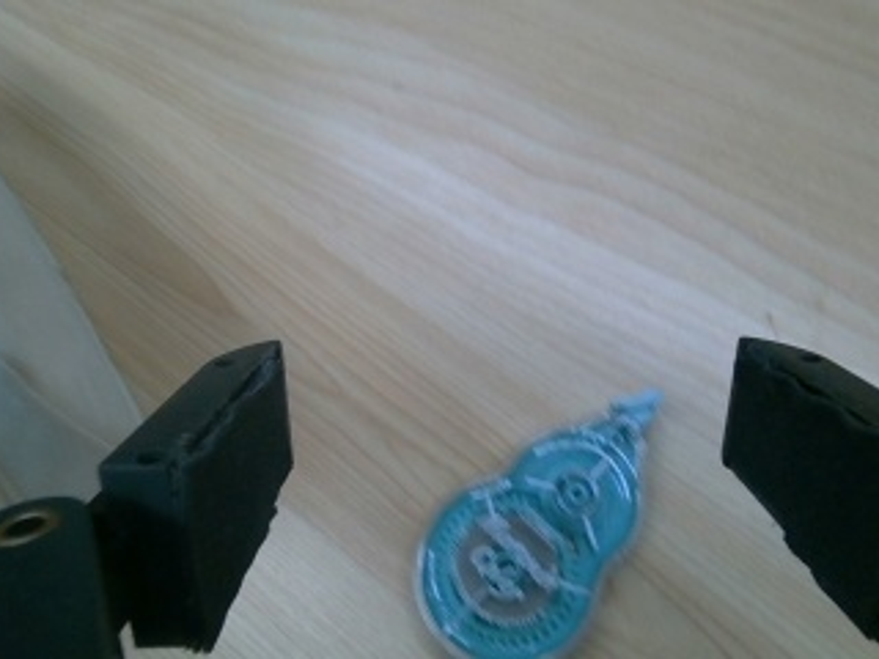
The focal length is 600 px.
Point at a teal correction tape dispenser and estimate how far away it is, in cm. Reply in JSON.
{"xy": [526, 539], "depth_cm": 16.2}
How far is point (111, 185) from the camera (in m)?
0.236
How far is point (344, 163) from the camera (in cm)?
23.1
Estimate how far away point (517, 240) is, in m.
0.214
